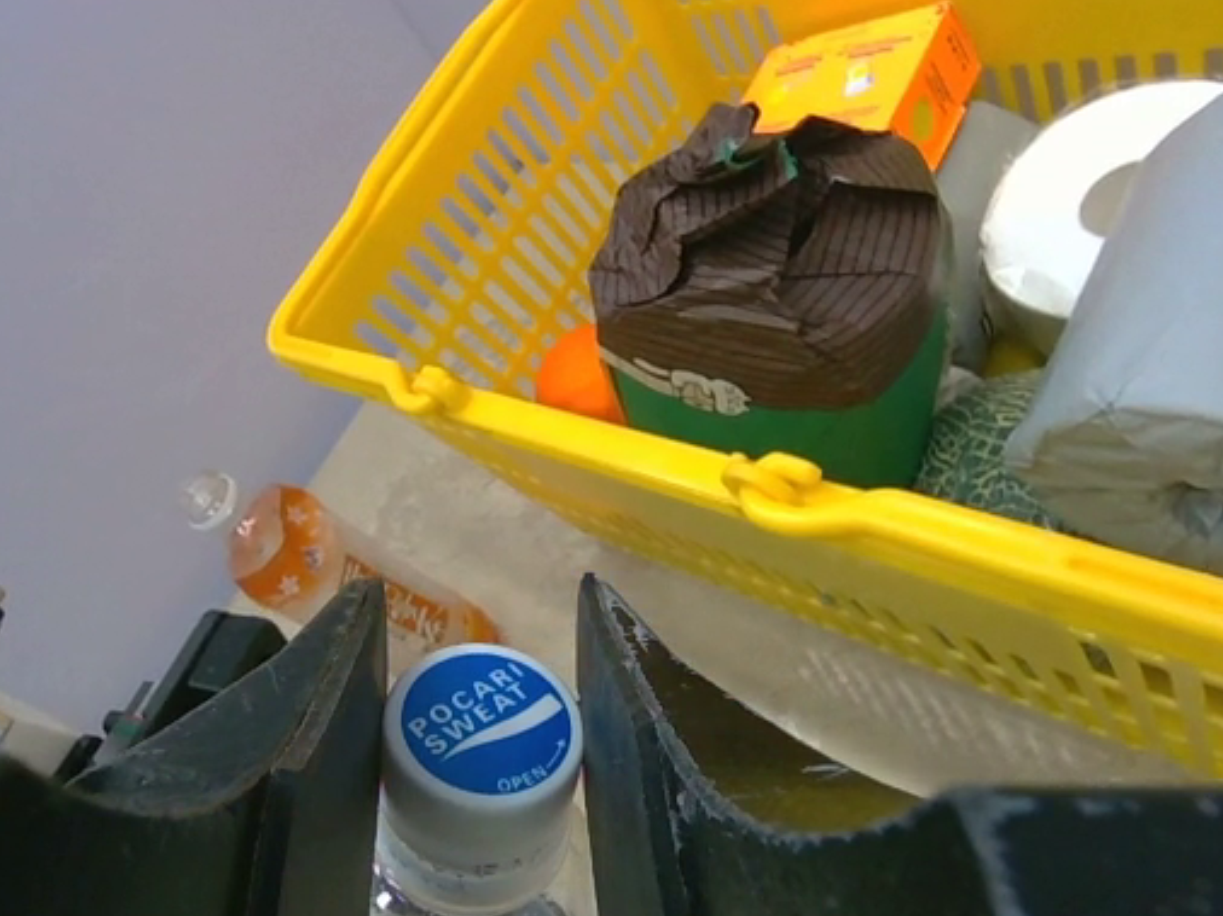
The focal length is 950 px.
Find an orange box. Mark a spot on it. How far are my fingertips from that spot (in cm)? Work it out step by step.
Where the fingertips would meet: pixel (483, 598), depth ≈ 14.9 cm
Orange box: pixel (900, 71), depth ≈ 42.5 cm
Forward = object depth - fingertip depth = 42.5 - 14.9 = 27.6 cm
Right of the fingertips ≈ 18.5 cm
Down from the fingertips ≈ -20.4 cm
Straight-line distance = √(forward² + right² + down²) = √(27.6² + 18.5² + (-20.4)²) = 39.0 cm
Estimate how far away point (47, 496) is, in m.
0.720
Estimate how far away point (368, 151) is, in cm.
81.2
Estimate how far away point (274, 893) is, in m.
0.062
